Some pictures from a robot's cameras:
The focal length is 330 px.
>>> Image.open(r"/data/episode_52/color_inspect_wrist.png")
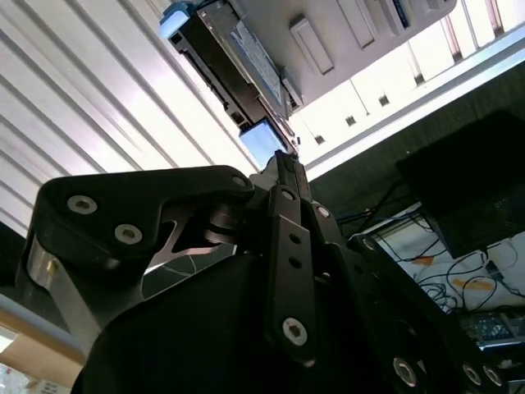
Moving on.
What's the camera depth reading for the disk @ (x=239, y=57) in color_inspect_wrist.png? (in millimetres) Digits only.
189

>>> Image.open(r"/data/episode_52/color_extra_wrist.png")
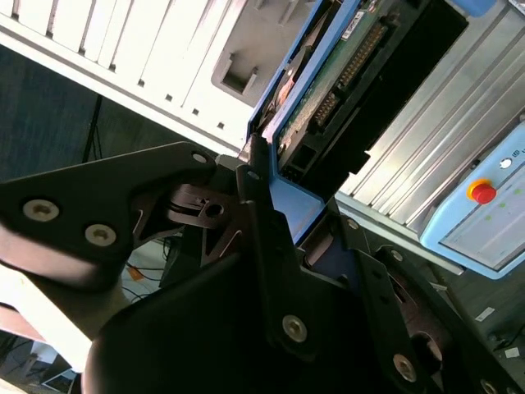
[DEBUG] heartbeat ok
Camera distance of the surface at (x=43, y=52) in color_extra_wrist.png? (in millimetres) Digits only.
410

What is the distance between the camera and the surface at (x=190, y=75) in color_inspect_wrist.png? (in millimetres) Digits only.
334

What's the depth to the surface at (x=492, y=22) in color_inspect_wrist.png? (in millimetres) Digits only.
304

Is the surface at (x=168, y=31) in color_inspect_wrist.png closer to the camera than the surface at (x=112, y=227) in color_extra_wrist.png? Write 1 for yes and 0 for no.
0

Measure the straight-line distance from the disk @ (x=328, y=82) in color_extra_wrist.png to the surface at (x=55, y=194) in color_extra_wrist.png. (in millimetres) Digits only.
102

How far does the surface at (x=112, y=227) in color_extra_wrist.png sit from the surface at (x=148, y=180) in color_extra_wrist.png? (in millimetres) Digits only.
22

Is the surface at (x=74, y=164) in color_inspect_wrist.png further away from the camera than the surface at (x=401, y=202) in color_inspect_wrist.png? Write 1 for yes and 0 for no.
0

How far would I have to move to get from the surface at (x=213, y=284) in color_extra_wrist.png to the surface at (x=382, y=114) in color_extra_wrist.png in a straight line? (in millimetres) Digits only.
91

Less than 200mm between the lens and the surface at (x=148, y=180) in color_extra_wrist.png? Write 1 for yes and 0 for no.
1

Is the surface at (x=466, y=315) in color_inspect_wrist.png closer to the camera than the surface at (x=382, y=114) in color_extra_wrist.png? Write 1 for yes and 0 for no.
0

